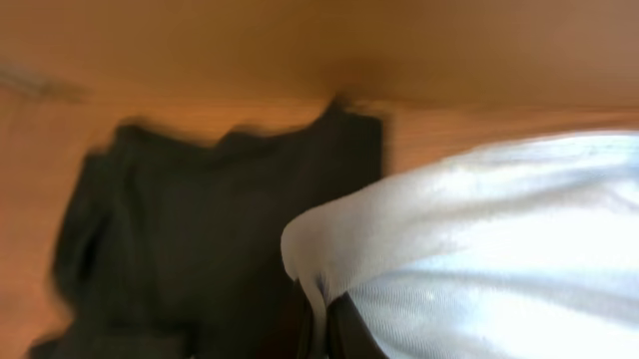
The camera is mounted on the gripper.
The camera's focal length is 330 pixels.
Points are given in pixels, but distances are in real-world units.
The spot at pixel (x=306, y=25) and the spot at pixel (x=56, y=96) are 39.8 cm apart.
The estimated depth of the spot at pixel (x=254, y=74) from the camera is 32.3 cm.
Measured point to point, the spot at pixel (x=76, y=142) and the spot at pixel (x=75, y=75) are 8.3 cm apart.
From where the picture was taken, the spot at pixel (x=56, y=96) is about 43.5 cm away.
